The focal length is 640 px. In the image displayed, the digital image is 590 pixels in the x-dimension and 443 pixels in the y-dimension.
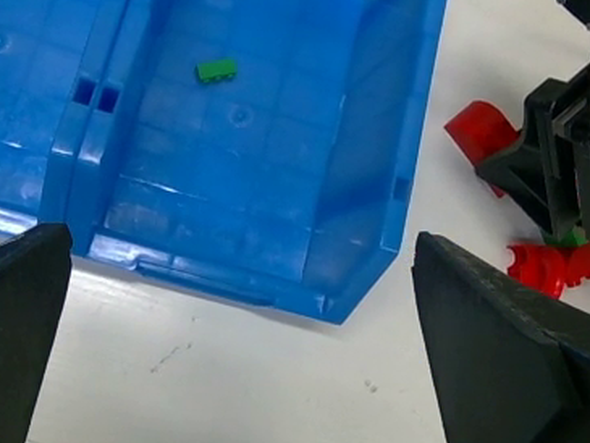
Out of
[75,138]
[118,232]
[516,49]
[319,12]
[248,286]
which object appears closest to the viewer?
[75,138]

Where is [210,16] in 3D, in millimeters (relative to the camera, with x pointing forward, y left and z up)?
(399, 54, 132)

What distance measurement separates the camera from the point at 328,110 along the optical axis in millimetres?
415

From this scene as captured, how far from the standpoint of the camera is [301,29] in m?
0.42

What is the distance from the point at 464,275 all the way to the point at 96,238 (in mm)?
241

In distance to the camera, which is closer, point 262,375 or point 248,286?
point 248,286

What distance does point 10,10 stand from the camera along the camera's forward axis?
365 millimetres

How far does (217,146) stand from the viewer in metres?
0.39

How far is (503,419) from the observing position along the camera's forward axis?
3.82 inches

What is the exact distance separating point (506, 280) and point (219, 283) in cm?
23.7

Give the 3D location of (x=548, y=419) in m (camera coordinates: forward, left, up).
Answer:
(0.082, -0.031, -0.024)

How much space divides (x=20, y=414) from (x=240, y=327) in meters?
0.27

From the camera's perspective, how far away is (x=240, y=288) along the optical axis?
0.34 meters

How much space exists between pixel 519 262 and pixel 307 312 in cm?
17.3

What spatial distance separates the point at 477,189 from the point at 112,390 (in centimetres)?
26.9

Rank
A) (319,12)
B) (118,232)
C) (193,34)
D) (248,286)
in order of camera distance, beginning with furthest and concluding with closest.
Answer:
(319,12)
(193,34)
(118,232)
(248,286)

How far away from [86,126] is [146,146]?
0.11 m

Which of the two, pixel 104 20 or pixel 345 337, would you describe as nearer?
pixel 104 20

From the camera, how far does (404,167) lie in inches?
12.01

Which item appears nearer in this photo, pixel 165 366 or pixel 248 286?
pixel 248 286

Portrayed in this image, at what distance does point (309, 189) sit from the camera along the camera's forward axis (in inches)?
15.97

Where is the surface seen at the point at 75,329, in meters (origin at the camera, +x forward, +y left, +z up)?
(0.361, 0.126, -0.061)

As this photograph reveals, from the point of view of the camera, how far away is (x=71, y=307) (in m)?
0.36
